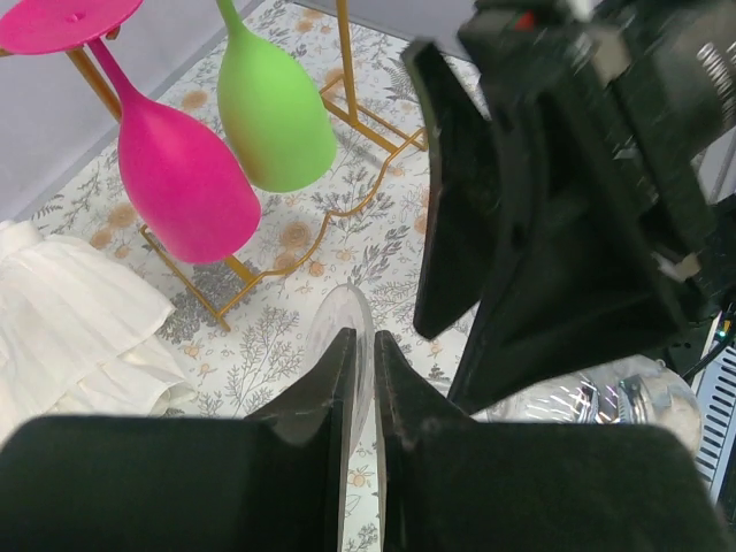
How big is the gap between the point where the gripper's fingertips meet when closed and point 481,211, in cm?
7.5

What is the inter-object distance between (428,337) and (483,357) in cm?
6.0

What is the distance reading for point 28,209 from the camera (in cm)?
60.7

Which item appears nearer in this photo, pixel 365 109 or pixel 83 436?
pixel 83 436

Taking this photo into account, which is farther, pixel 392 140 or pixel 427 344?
pixel 392 140

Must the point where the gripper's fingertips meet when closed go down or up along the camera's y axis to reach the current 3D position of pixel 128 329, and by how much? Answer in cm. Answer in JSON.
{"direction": "down", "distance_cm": 3.3}

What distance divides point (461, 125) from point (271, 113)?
0.613 feet

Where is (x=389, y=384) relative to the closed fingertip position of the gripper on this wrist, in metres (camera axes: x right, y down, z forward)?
(0.008, 0.003, -0.054)

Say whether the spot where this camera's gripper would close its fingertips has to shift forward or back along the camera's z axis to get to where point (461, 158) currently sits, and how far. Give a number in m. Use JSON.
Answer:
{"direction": "forward", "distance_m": 0.019}

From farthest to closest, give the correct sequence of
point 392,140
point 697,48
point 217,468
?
point 392,140, point 697,48, point 217,468

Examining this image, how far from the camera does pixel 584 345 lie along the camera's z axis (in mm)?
154

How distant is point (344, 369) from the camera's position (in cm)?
10.6

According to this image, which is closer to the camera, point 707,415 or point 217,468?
point 217,468

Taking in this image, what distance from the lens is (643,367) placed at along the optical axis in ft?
1.41

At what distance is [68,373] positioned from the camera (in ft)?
1.44

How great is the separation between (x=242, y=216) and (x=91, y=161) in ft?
1.47

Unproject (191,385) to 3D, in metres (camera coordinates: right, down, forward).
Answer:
(-0.189, 0.109, 0.470)

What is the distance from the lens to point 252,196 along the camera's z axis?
340 mm

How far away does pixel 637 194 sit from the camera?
115 millimetres

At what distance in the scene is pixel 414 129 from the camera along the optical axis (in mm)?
615

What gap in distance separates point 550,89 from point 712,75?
60mm

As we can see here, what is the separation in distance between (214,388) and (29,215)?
15.06 inches

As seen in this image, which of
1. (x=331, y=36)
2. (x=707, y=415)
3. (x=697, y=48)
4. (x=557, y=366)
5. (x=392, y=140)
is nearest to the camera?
(x=697, y=48)

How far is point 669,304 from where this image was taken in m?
0.13

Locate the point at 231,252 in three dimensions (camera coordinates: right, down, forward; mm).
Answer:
(-104, -22, 333)

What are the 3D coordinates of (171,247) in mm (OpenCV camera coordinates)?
(-146, -25, 327)

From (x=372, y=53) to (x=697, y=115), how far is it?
0.65 m
